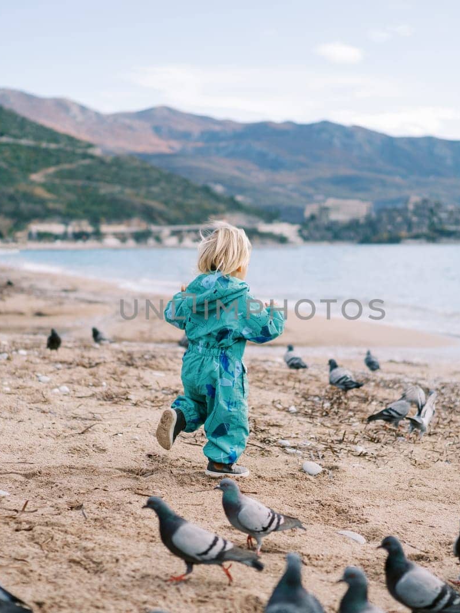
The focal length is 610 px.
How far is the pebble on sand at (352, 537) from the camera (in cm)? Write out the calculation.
Edge pixels: (338, 530), (366, 543)
True size: about 19.4 cm
Size in the image = sqrt((366 - 338)^2 + (543 - 530)^2) = 31 px
Distance = focal length * true size / size in the image = 610 * 19.4 / 31 = 381.7 cm
